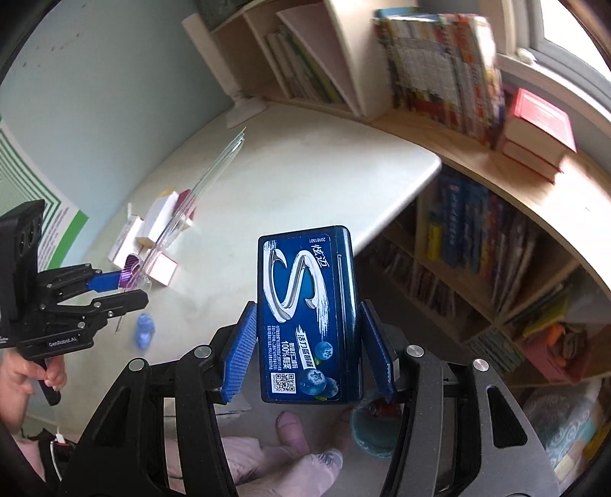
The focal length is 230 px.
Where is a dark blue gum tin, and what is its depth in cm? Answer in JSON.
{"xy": [307, 317], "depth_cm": 10.6}
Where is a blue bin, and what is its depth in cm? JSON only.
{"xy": [372, 434], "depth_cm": 51.5}
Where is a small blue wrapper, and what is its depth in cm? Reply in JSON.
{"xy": [144, 331], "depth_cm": 25.0}
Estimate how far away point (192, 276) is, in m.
0.295
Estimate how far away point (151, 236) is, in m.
0.339
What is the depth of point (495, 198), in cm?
31.1
